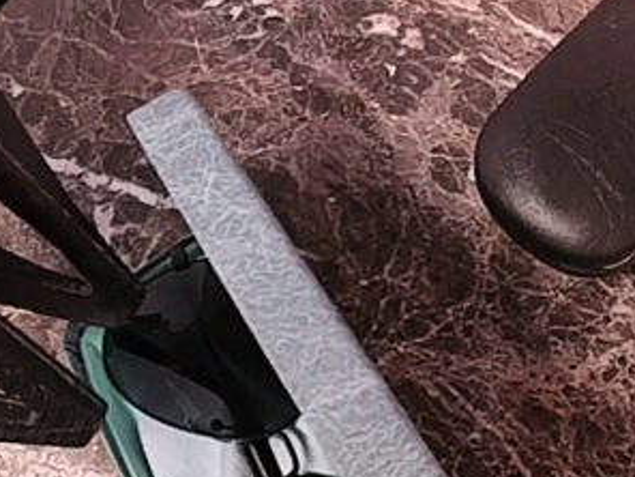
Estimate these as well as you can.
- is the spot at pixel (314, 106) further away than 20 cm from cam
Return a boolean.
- True
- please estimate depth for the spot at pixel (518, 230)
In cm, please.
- 20.8 cm
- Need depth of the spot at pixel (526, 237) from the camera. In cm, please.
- 20.6 cm
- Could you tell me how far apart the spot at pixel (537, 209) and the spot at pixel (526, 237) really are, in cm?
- 0.9 cm
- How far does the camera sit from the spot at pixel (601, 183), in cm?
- 19.8 cm
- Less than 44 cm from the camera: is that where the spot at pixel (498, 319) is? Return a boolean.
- True
